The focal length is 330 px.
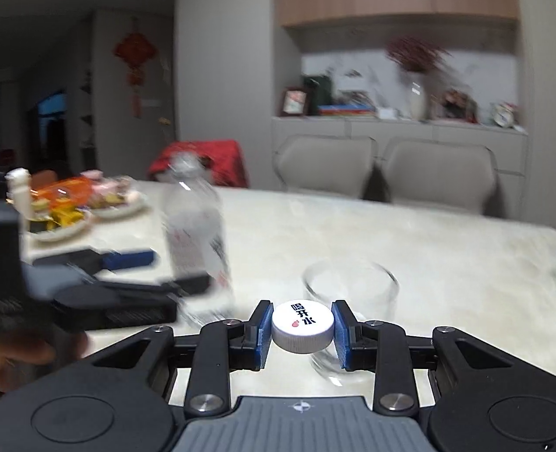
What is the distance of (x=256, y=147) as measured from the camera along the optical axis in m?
1.77

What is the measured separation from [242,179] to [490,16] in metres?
1.40

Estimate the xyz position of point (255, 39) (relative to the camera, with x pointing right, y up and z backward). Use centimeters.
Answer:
(-14.2, 102.2, -158.5)

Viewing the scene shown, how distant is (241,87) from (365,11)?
0.79 meters

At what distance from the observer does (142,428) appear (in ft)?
0.15

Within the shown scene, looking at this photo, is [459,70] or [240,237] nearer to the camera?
[240,237]

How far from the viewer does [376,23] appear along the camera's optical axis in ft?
4.84

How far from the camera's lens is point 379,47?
62.01 inches

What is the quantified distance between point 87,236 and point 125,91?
294.0 centimetres

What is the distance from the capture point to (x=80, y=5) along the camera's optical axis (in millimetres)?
2225

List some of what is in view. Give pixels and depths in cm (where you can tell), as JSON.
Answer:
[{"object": "white bottle cap", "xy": [303, 327], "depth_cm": 11.4}, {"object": "glass", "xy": [350, 304]}, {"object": "table", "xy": [479, 260], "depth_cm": 43.8}]

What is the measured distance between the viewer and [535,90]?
3.111 feet

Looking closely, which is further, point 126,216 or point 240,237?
point 126,216

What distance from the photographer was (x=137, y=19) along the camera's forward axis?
275.6 cm

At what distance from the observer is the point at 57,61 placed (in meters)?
2.98

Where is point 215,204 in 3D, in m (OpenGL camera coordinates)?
(-0.058, 0.021, -0.303)

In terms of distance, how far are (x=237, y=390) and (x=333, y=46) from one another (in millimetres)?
1923

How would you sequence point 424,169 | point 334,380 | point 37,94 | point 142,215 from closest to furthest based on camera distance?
point 334,380 → point 142,215 → point 424,169 → point 37,94
